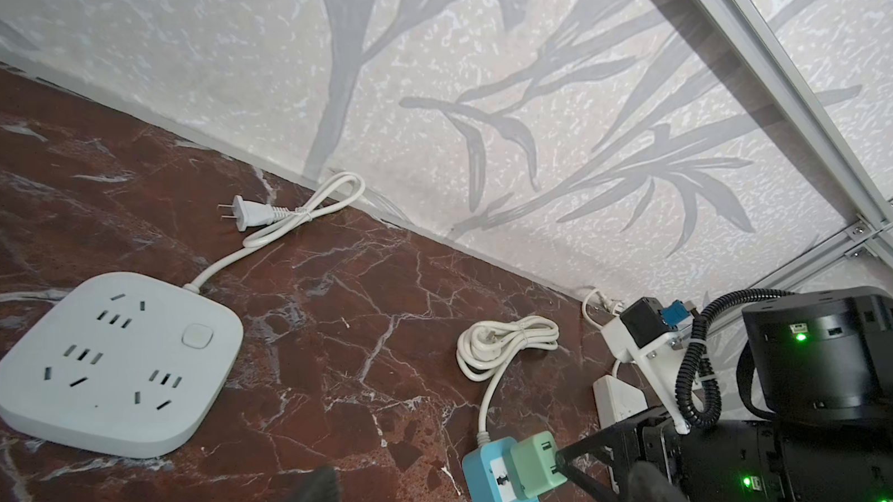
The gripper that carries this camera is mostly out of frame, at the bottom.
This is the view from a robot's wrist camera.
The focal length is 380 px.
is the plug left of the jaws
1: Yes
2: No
2
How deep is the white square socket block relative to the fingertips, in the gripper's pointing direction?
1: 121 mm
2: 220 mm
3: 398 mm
1
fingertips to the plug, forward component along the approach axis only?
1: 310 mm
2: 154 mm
2
